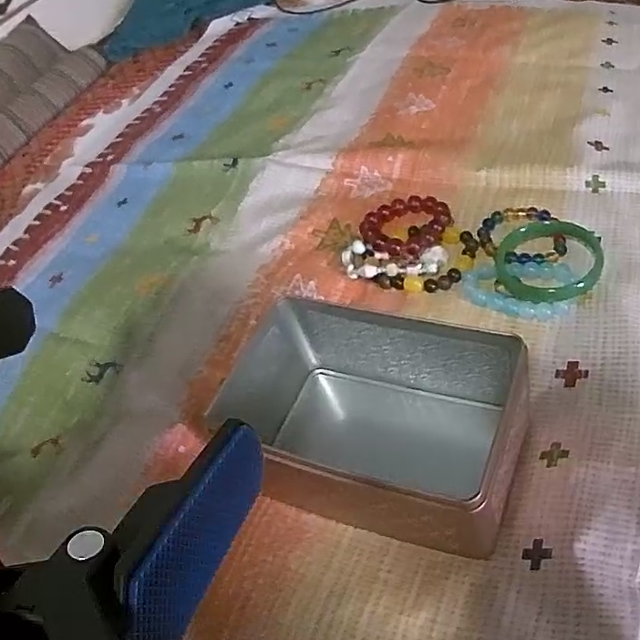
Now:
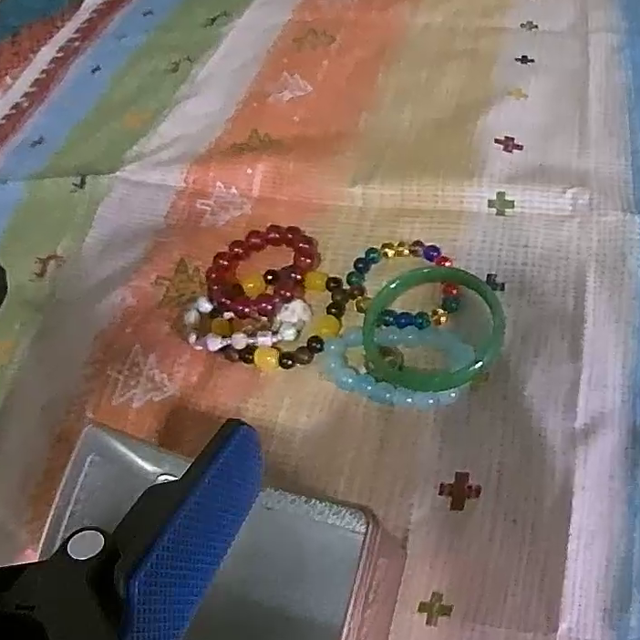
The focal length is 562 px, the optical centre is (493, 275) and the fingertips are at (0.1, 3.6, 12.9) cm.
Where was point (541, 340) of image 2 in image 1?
[631, 273]
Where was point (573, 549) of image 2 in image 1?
out of view
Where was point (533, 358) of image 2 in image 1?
[626, 285]
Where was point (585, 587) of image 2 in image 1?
out of view
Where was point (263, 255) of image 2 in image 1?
[406, 217]
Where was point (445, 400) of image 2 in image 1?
[559, 311]
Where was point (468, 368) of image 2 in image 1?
[575, 289]
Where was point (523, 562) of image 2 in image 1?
[625, 420]
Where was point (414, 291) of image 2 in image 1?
[531, 240]
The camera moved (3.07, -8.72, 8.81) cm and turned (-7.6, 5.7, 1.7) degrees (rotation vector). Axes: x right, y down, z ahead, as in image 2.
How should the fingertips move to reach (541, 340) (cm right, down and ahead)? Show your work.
Same point in image 1: (631, 273)
Lens distortion: small
Without the rotation = (631, 273) rotated by (7.6, -5.7, -1.7) degrees = (573, 195)
Parallax in y = 195 - 340 = -145 px
Pixels from centre = 195 - 275 = -80 px
Depth = (focal length * move down - pixels from centre * move ahead) / parallax = (562 * (-8.72) - (-80) * 8.81) / (-145) = (-4900.64 - (-704.8)) / (-145) = -4195.84 / (-145) = 28.9 cm
Right of the camera = (x - centre x) * depth / focal length = (541 - 493) * 28.9 / 562 = 2.5 cm
Down from the camera = (y - centre y) * depth / focal length = (340 - 275) * 28.9 / 562 = 3.3 cm
From the fingertips = (right, down, depth) - fingertips = (2.5, 3.3, 28.9) - (0.1, 3.6, 12.9) = (2.4, -0.3, 16.0) cm
Between the fingers? no
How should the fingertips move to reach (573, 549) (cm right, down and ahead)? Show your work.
Same point in image 1: out of view, so can't triangulate
Depth: about 22.4 cm
Right of the camera: about 3.5 cm
Down from the camera: about 12.0 cm
From the fingertips = (right, down, depth) - fingertips = (3.5, 12.0, 22.4) - (0.1, 3.6, 12.9) = (3.4, 8.4, 9.5) cm
Between the fingers? no
